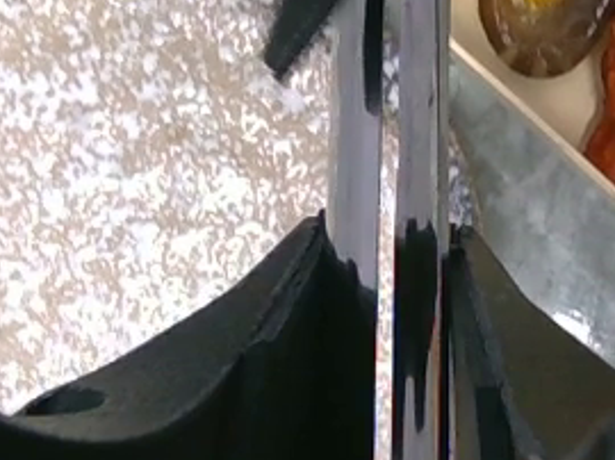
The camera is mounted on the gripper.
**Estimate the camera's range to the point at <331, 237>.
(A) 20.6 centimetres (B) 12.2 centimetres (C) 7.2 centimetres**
(B)

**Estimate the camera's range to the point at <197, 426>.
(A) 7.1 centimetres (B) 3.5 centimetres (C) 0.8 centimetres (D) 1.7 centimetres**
(A)

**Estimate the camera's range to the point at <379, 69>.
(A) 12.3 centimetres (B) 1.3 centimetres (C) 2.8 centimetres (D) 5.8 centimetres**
(A)

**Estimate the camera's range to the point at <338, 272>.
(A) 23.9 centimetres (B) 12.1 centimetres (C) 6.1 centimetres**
(B)

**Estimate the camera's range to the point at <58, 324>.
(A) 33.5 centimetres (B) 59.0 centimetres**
(A)

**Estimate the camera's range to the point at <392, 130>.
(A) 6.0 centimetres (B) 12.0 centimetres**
(B)

